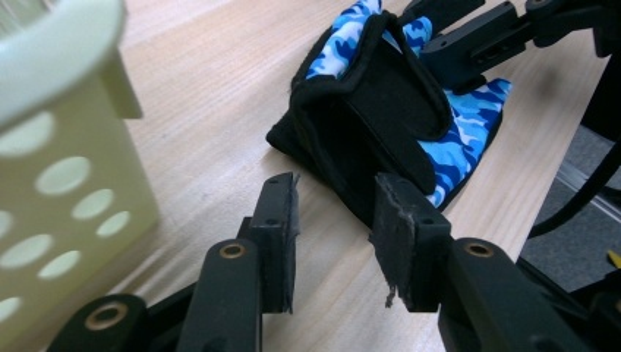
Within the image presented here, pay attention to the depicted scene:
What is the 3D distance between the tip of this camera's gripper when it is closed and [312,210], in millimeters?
16

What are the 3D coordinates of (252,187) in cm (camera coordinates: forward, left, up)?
(12.5, 2.3, -0.4)

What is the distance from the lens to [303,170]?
0.438ft

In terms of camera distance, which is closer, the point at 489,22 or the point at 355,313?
the point at 355,313

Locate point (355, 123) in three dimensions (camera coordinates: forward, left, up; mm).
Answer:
(120, -17, 20)

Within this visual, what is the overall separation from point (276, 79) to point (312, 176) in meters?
0.054

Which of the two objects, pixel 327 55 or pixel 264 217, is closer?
pixel 264 217

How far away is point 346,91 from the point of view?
115mm

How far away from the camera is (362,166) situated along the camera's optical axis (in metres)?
0.109

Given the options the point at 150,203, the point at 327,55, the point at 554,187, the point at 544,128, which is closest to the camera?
the point at 150,203

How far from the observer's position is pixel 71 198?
0.217 ft

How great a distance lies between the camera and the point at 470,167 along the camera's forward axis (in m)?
0.135

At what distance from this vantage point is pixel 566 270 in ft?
2.866

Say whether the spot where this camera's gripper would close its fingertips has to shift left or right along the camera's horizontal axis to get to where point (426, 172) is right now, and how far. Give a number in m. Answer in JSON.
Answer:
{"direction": "right", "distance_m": 0.029}

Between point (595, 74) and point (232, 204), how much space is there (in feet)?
0.831

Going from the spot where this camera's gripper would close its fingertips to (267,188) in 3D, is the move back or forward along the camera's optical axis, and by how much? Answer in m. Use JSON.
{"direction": "back", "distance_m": 0.025}

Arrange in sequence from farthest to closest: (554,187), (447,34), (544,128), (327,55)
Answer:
(554,187), (544,128), (447,34), (327,55)

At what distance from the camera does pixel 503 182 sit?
152 millimetres

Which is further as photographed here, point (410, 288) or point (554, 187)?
point (554, 187)

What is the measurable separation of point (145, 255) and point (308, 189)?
0.206ft

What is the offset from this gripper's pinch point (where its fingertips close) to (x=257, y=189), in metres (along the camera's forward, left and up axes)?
(0.012, 0.031, 0.002)

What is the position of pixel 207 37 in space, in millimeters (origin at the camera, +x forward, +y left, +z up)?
(158, 52, 69)

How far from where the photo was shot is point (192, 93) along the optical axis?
0.460 ft

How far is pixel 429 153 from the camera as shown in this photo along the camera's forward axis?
0.436ft

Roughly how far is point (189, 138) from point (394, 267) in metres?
0.094

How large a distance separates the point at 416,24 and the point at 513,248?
0.374 feet
